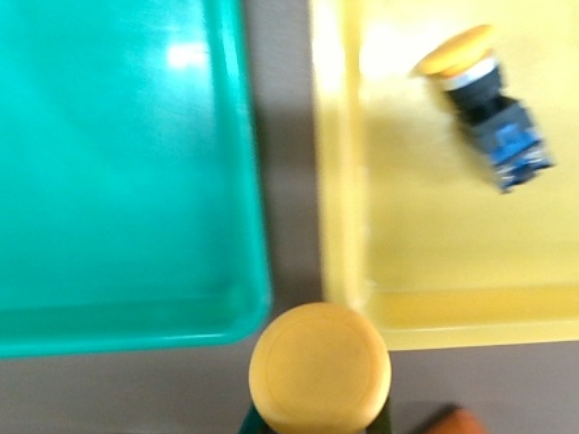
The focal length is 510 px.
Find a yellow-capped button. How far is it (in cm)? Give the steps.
Location: (321, 361)
Edges: (249, 374), (391, 374)
Size in pixels = 391 - 249 = 142 px
Actual size ≈ 3.3 cm
Depth = focal length × actual size / size in pixels = 510 × 3.3 / 142 = 11.9 cm
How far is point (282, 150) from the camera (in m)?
0.278
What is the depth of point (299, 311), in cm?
12.5
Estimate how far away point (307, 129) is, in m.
0.275
